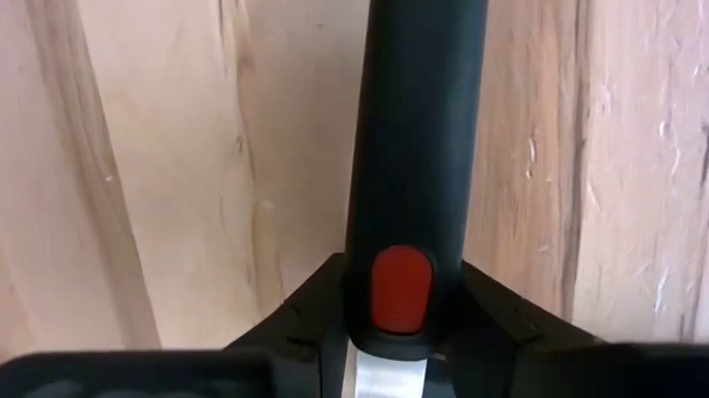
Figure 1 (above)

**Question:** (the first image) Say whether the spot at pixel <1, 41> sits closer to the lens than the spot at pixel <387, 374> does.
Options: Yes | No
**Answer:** No

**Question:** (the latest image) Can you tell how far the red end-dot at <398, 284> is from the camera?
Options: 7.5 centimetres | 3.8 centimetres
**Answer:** 7.5 centimetres

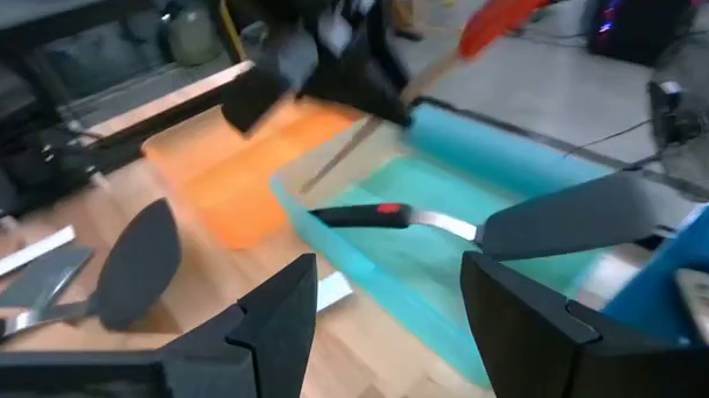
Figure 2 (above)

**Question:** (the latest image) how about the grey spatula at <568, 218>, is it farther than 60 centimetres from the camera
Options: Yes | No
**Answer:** No

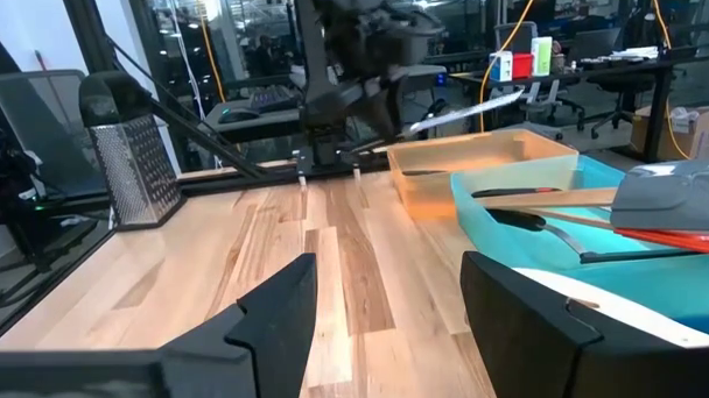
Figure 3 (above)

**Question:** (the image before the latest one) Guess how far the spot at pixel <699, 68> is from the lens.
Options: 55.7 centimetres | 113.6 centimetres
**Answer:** 113.6 centimetres

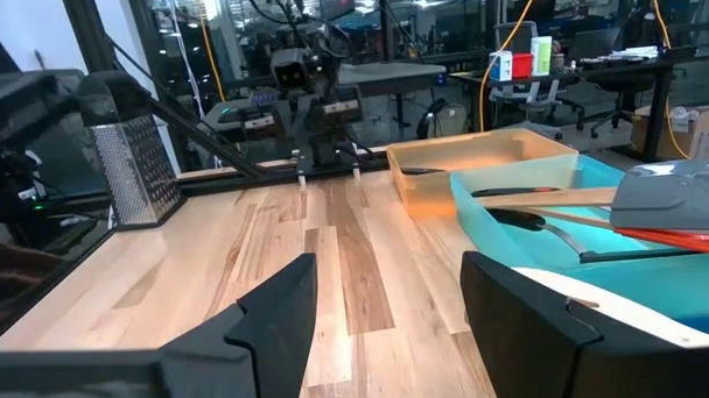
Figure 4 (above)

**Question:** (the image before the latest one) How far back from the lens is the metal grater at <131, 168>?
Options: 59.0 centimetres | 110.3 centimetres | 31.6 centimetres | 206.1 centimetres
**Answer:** 59.0 centimetres

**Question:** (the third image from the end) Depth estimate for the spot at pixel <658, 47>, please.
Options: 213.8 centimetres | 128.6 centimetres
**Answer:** 213.8 centimetres

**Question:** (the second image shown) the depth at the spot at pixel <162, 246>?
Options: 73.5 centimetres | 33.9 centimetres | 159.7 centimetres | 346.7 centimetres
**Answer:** 33.9 centimetres

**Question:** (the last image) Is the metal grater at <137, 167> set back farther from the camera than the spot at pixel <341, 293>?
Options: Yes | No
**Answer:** Yes

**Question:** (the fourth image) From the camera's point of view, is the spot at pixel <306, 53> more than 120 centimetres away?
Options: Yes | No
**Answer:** No

